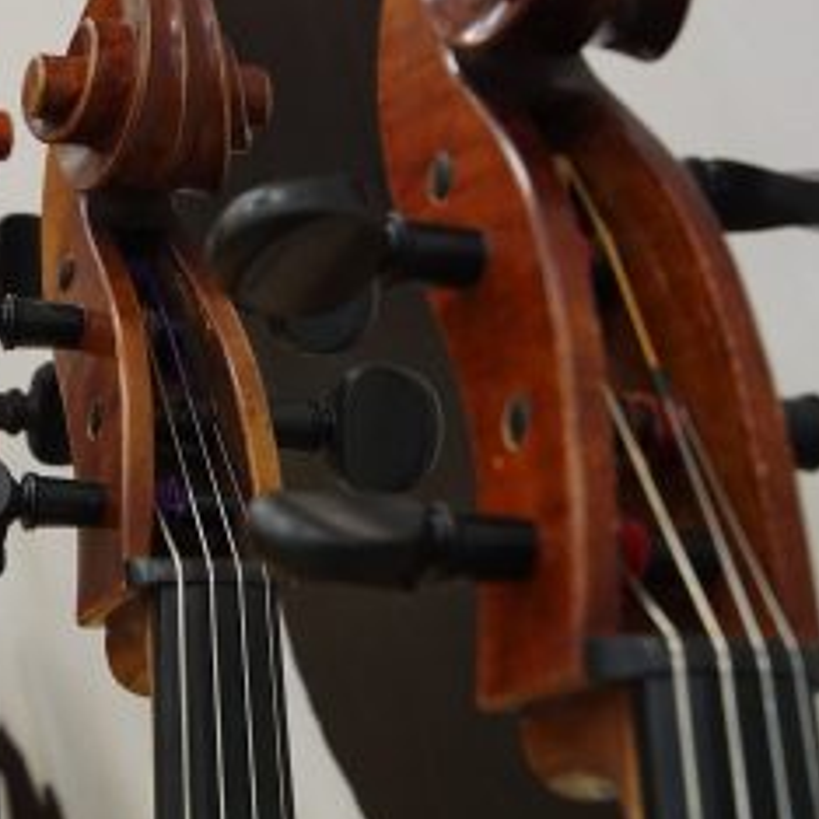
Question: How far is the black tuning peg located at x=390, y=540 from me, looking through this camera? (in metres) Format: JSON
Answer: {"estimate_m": 0.509}

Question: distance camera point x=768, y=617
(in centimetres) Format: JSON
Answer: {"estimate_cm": 52.6}

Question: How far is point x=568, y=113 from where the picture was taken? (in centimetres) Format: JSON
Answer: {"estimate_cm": 56.5}

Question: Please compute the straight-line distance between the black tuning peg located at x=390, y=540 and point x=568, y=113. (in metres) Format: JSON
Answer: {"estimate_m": 0.111}

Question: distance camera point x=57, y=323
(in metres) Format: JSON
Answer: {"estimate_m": 0.651}

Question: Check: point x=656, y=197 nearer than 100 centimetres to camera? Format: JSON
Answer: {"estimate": true}

